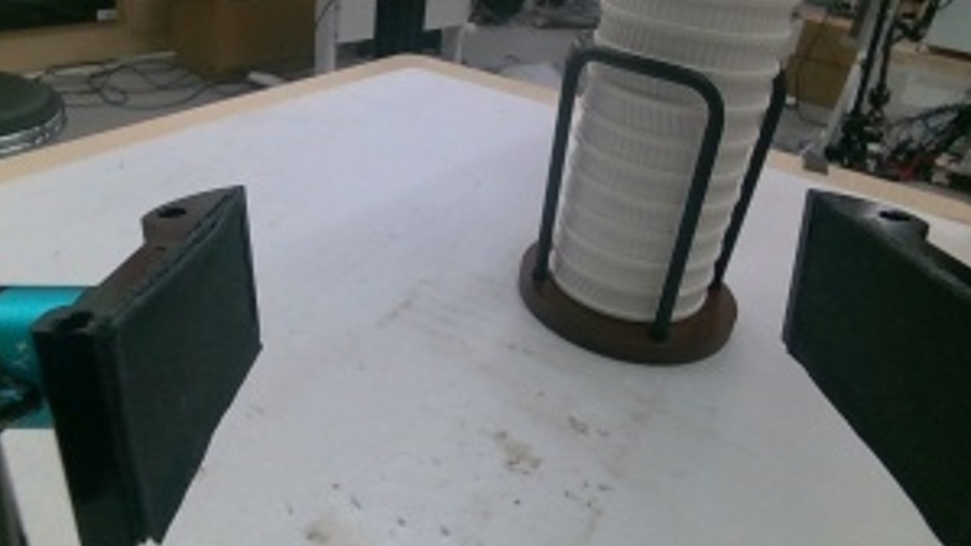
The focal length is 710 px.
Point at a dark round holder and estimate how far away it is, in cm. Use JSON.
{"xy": [667, 342], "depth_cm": 31.0}
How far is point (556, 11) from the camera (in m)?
4.415
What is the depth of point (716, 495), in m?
0.248
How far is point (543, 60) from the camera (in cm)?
335.8
